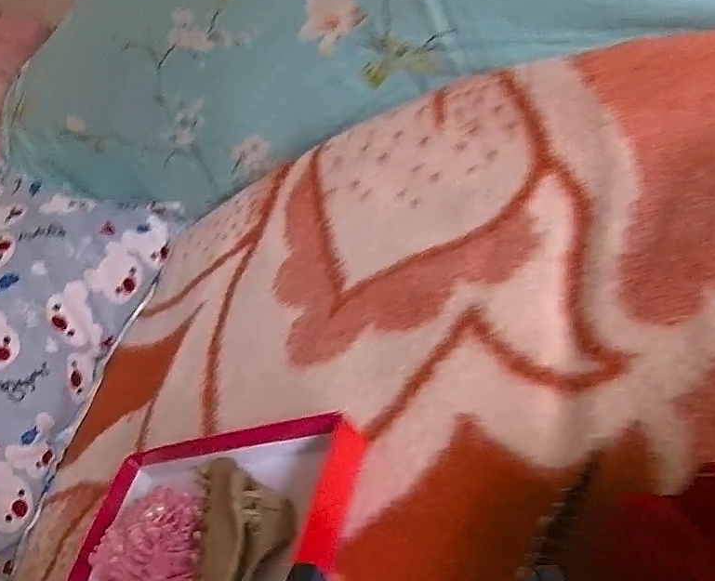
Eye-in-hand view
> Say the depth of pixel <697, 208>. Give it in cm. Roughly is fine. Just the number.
29
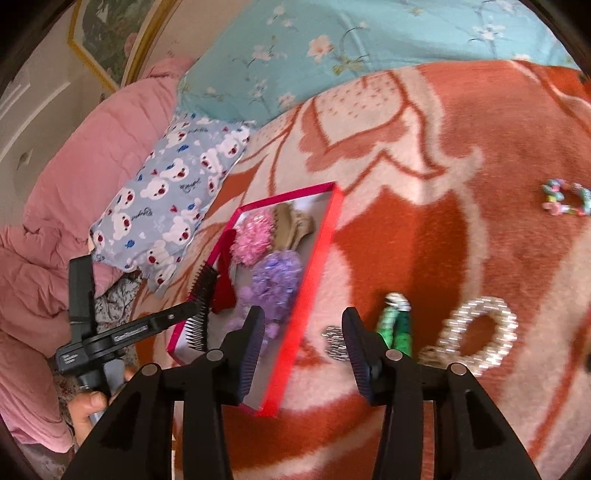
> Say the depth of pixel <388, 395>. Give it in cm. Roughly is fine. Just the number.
6
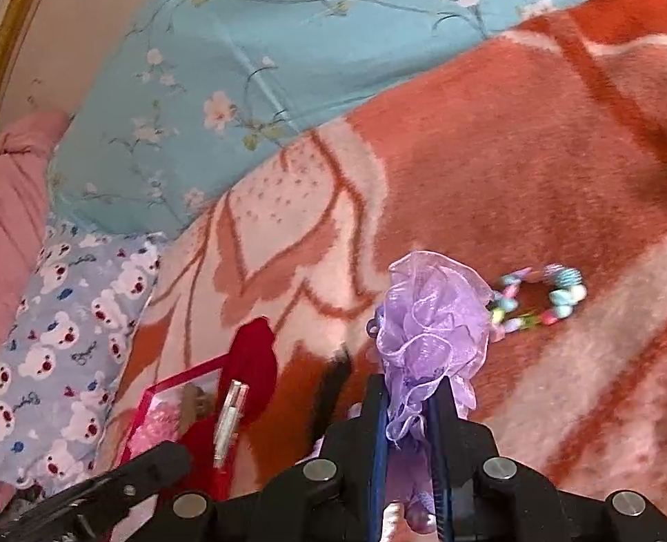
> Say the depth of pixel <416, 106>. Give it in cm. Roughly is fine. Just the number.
45
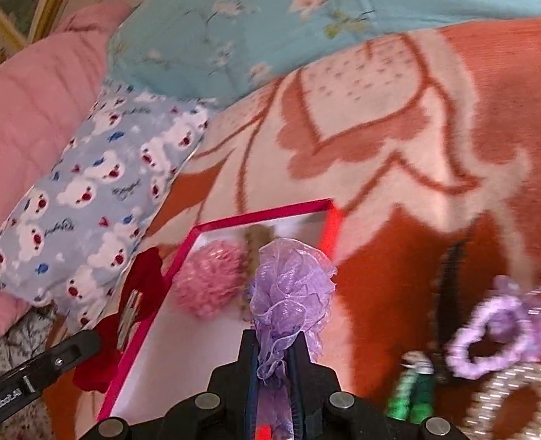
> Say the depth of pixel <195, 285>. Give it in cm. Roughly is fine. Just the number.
33
